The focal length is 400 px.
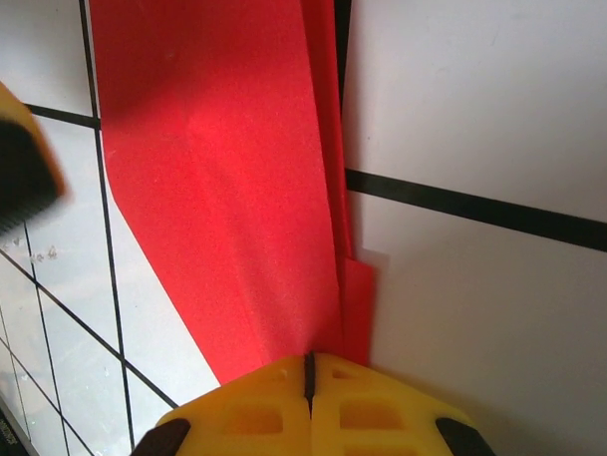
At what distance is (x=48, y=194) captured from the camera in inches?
2.64

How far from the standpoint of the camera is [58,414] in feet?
0.87

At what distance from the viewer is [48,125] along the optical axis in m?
0.16

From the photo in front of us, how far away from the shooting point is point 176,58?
0.09 meters

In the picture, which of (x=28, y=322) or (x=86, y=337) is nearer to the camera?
(x=86, y=337)

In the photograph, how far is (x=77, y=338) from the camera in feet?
0.66

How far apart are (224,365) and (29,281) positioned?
186mm

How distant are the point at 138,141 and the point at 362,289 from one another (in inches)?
3.12

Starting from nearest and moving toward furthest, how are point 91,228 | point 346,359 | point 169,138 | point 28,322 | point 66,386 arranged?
point 346,359
point 169,138
point 91,228
point 66,386
point 28,322

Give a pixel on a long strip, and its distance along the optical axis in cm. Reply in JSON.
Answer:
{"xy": [233, 188], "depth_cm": 9.1}

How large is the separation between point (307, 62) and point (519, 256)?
4.8 centimetres

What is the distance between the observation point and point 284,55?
7.3 cm

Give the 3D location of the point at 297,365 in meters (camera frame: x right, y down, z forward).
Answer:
(-0.001, 0.029, 0.082)

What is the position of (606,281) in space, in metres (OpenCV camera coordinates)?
(0.042, 0.007, 0.054)

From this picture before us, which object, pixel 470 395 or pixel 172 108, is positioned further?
pixel 172 108

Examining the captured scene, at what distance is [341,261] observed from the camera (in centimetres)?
8.0

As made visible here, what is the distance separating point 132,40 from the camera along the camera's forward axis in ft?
0.34

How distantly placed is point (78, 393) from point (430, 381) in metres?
0.23
